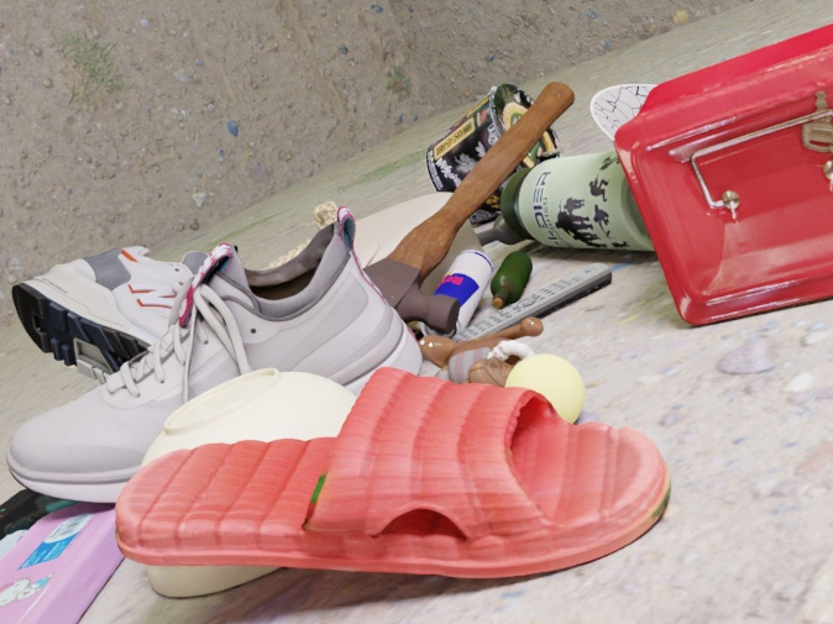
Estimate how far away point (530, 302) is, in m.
0.783
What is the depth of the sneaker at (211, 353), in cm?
70.2
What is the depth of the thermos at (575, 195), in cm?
90.2
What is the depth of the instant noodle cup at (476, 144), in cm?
123.8
